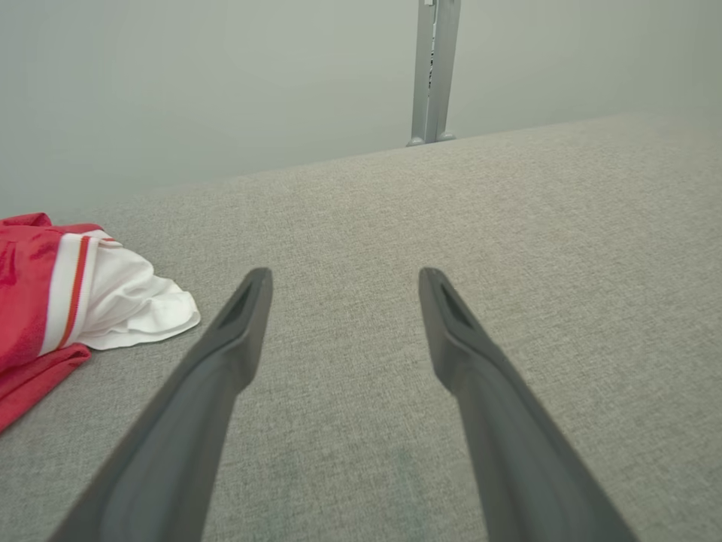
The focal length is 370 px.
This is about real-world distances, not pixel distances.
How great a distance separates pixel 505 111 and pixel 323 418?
78.2 centimetres

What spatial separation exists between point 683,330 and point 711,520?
0.309 ft

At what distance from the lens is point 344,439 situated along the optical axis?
0.529 ft

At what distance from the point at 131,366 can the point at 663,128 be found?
1.818ft

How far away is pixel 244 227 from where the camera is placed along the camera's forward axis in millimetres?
280

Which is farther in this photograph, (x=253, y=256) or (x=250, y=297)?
(x=253, y=256)

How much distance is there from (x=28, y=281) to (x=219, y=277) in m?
0.100

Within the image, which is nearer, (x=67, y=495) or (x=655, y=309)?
(x=67, y=495)

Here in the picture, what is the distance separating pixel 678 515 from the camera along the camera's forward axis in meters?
0.143

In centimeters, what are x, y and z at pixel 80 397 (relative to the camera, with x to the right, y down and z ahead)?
(-14.1, 6.4, 17.5)

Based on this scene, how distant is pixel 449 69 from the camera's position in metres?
0.674

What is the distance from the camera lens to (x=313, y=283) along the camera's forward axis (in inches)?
9.01

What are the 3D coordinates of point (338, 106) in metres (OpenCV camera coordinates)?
(-0.039, -0.294, 0.648)

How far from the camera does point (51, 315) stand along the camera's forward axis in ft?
0.545

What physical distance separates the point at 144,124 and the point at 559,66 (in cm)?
78.4

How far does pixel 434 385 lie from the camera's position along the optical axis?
17.9cm

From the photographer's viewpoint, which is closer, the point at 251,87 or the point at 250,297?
the point at 250,297

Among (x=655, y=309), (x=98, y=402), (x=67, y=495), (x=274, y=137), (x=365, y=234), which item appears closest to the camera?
(x=67, y=495)

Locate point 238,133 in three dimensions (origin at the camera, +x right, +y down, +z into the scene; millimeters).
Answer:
(-213, -240, 621)

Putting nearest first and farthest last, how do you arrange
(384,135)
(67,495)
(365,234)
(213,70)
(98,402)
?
(67,495), (98,402), (365,234), (213,70), (384,135)

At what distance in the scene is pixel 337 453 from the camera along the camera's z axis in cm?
15.7

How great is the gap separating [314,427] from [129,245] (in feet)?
0.692

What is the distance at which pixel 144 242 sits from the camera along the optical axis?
0.273 m
